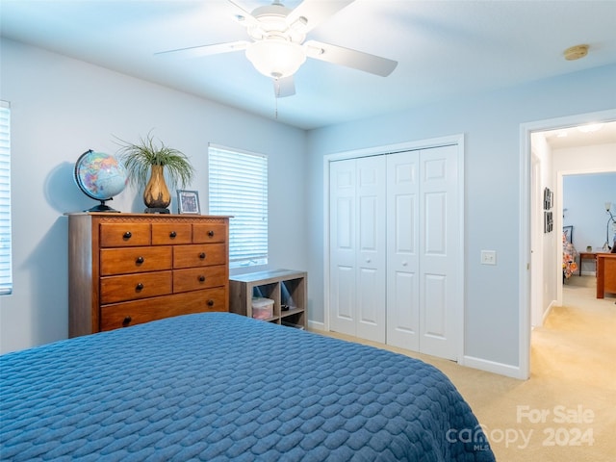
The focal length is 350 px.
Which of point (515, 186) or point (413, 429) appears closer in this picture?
point (413, 429)

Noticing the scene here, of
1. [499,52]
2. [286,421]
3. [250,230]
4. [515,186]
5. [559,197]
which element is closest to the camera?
[286,421]

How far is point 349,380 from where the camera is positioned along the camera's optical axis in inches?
45.8

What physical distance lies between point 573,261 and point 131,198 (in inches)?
334

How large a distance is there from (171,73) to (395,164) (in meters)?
2.26

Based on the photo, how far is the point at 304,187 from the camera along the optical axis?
442 centimetres

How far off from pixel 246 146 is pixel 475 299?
2690mm

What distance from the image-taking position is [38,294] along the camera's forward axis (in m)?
2.32

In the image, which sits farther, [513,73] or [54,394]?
[513,73]

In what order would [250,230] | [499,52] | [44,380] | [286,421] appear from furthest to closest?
[250,230] → [499,52] → [44,380] → [286,421]

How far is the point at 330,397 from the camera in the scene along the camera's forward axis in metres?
1.05

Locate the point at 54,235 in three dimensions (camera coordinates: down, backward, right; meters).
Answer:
(0.03, -2.38, -1.72)

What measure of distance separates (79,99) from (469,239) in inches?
132

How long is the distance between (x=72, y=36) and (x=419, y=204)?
3057mm

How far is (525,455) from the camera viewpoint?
199 cm

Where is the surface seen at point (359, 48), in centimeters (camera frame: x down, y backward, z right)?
(-119, -230, 34)

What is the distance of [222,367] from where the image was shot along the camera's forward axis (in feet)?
4.14

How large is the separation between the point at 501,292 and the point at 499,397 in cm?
88

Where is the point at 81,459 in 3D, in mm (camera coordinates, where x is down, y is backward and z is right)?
(506, -778, -501)

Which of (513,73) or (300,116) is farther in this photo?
(300,116)

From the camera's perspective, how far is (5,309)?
2.20 meters

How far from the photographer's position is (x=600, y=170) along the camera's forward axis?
5055mm

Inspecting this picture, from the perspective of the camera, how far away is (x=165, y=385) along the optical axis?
1.11 metres
